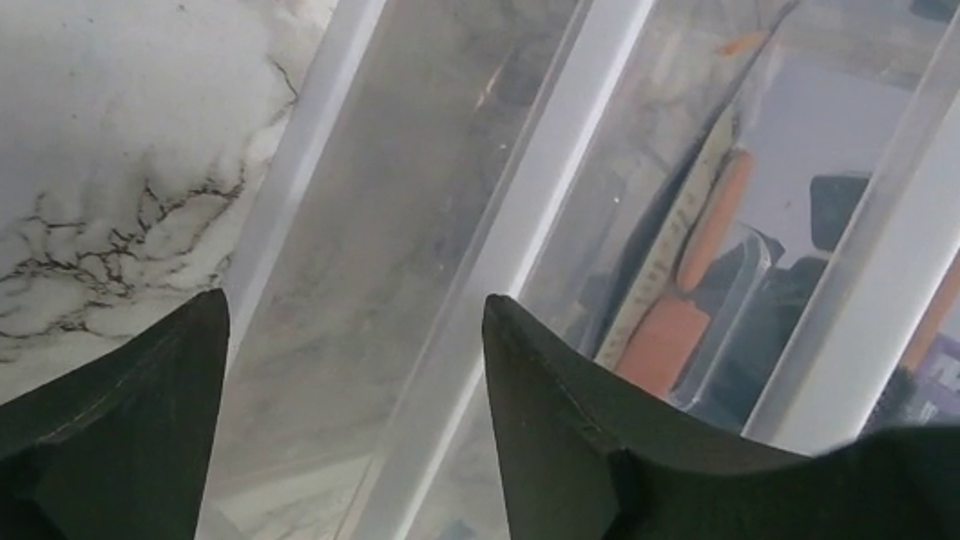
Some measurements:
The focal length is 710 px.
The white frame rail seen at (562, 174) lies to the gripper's right.
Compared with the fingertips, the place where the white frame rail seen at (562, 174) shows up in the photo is higher.
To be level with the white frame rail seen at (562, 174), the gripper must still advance 2 centimetres.
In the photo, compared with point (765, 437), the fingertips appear higher.
